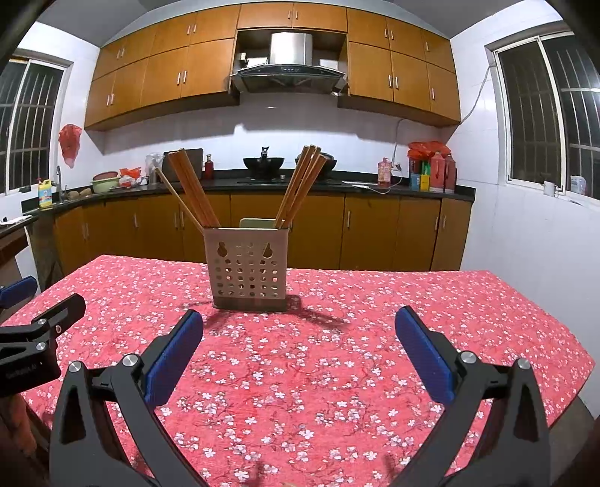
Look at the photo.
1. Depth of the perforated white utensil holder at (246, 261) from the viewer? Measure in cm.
34.9cm
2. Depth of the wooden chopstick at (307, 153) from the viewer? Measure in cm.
27.5cm
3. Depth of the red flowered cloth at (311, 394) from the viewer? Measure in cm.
21.8cm
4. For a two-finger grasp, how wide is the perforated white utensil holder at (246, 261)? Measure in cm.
12.6cm
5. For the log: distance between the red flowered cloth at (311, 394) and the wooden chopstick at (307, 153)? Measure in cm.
28.7cm
